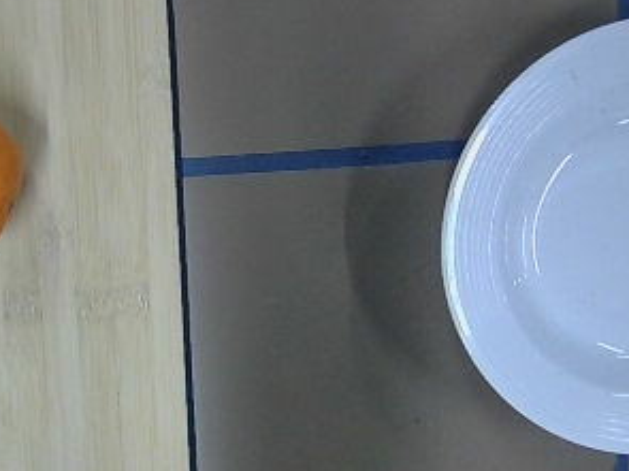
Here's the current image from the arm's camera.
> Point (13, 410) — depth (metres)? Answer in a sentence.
As far as I can tell, point (13, 410) is 0.506 meters from the camera.
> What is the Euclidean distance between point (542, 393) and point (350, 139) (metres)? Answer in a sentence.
The real-world distance between point (542, 393) and point (350, 139) is approximately 0.165 meters.
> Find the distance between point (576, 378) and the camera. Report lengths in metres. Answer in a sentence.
Point (576, 378) appears at a camera distance of 0.536 meters.
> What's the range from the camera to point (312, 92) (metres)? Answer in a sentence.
Along the camera's viewing axis, point (312, 92) is 0.526 meters out.
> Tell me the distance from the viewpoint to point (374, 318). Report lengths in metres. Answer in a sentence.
Looking through the camera, point (374, 318) is about 0.542 meters away.
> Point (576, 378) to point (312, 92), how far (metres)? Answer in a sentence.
Measured in 3D, the distance from point (576, 378) to point (312, 92) is 0.203 meters.
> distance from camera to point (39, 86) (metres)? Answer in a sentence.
The camera's distance to point (39, 86) comes out to 0.497 meters.
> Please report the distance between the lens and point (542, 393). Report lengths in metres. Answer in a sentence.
The depth of point (542, 393) is 0.528 meters.
